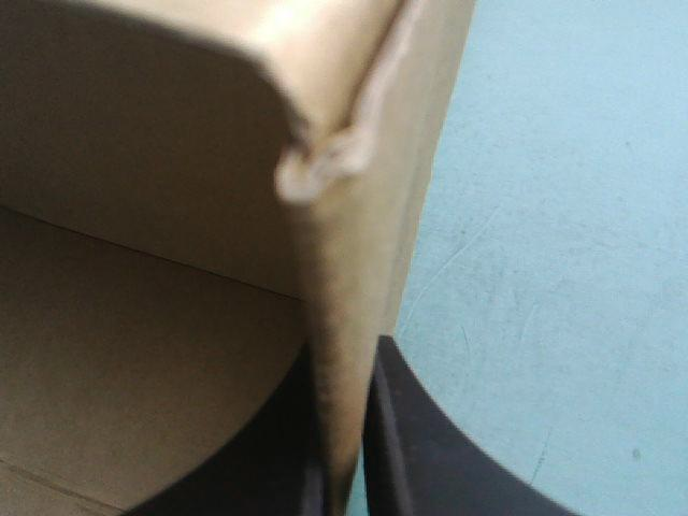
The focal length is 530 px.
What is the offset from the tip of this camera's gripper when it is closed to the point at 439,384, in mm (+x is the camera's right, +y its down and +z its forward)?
(39, 32, 102)

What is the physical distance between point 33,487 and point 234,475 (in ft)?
0.56

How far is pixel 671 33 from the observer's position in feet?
1.20

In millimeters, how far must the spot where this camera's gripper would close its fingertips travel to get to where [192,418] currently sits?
113

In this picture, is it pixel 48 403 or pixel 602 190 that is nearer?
pixel 48 403

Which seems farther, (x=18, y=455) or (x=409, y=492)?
(x=18, y=455)

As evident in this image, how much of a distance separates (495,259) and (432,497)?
20.8cm

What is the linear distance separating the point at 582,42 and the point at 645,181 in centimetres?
12.0

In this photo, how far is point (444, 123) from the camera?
0.31 m

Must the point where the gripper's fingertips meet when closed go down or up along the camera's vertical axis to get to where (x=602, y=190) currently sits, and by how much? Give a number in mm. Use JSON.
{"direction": "up", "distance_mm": 55}

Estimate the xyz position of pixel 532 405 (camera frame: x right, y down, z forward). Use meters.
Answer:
(0.078, 0.071, 0.220)

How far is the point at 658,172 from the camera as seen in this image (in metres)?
0.29

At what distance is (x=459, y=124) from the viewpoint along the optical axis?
31.2 centimetres

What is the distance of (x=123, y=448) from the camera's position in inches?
7.96

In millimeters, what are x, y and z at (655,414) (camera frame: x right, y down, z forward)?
(128, 74, 219)

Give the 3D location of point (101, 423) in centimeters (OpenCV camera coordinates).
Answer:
(-9.3, 7.3, 20.7)

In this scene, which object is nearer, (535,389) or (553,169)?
(535,389)

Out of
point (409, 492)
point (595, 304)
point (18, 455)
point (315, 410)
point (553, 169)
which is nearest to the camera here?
point (409, 492)

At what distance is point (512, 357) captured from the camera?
9.11 inches

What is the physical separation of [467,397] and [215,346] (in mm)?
107

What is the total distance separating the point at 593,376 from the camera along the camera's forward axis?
22.7 cm

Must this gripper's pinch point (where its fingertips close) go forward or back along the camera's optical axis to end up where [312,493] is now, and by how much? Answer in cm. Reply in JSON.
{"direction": "back", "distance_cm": 5.8}

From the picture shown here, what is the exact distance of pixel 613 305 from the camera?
247 millimetres

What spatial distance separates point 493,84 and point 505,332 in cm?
16.8

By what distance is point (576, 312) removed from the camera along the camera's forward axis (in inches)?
9.62

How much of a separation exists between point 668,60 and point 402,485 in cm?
37.8

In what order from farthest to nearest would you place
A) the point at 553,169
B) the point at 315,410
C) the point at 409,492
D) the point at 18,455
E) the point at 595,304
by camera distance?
the point at 553,169 → the point at 595,304 → the point at 18,455 → the point at 315,410 → the point at 409,492
